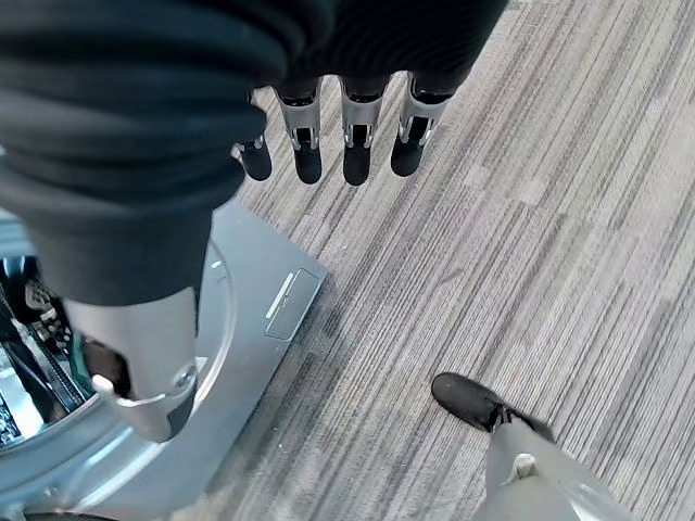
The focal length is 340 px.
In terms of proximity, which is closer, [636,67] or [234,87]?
[234,87]

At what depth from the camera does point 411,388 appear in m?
0.618

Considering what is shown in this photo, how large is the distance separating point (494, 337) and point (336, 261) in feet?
1.099

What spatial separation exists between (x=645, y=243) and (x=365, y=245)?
485mm

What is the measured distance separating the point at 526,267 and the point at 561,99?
14.14 inches

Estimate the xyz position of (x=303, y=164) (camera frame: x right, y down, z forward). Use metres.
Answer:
(-0.015, -0.060, 0.182)

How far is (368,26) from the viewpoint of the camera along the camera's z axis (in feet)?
0.219

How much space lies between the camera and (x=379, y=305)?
0.674m

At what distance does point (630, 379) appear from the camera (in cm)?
54.8

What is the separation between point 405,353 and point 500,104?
551 mm

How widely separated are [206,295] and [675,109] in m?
0.886

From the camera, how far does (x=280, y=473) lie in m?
0.653

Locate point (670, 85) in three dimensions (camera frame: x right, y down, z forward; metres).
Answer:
(0.643, -0.364, 0.636)

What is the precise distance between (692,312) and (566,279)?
0.621ft

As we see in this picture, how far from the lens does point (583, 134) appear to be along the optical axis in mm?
657

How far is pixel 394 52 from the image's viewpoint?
73 millimetres

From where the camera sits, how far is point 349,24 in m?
0.066

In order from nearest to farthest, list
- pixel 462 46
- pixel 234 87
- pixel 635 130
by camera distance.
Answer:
pixel 234 87, pixel 462 46, pixel 635 130

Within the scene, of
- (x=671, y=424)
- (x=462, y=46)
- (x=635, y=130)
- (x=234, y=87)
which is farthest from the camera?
(x=635, y=130)

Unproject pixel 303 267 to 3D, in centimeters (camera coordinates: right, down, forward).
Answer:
(-5.0, -1.7, 61.9)

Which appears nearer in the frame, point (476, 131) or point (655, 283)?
point (655, 283)

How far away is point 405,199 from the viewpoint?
28.29 inches

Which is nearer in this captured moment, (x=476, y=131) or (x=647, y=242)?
(x=647, y=242)
